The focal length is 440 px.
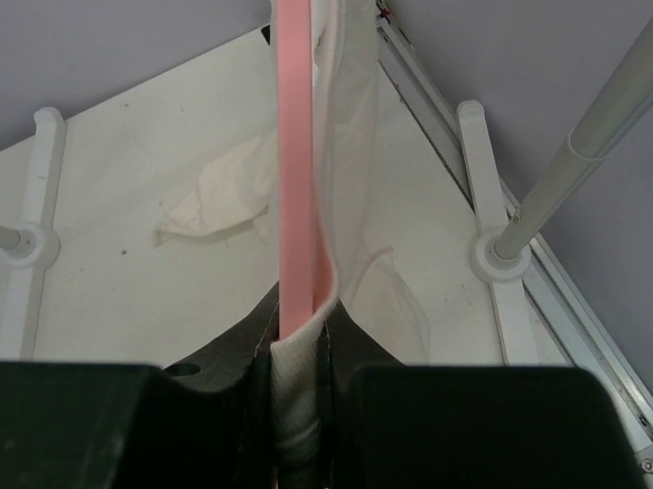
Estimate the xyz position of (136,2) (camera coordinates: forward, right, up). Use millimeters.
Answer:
(499, -220, 280)

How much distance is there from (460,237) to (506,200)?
0.072m

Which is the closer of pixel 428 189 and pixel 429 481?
pixel 429 481

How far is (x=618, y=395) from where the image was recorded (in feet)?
1.461

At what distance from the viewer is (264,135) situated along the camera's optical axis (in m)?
0.544

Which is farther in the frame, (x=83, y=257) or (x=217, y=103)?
(x=217, y=103)

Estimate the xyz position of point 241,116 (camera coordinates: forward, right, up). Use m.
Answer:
(0.564, -0.110, 0.165)

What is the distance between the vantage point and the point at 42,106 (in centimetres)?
56.8

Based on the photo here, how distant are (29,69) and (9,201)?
0.567 ft

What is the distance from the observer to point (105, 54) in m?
0.539

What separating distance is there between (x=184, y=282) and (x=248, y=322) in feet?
1.421

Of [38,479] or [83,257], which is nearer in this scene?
[38,479]

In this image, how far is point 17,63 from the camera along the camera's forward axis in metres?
0.502

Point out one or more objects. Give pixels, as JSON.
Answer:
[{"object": "pink hanger", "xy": [297, 135]}]

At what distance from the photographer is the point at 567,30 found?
346 millimetres

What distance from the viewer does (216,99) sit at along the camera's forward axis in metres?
0.575

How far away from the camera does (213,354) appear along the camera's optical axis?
8.7 centimetres

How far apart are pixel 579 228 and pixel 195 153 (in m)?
0.452
